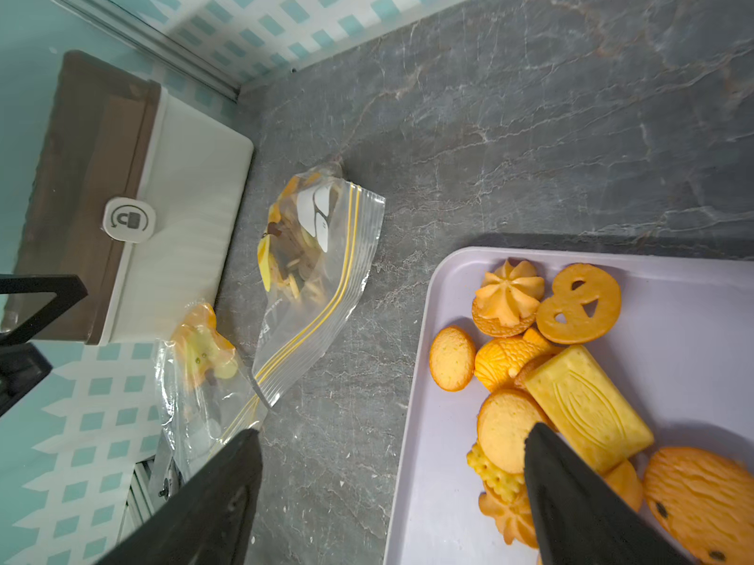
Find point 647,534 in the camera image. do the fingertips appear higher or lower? The fingertips are higher in the camera image.
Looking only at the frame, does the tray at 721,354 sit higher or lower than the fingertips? The tray at 721,354 is higher in the frame.
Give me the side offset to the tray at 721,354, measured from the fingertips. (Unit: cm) That's 15.9 cm right.
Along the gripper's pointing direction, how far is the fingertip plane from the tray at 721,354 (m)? 0.059 m ahead.
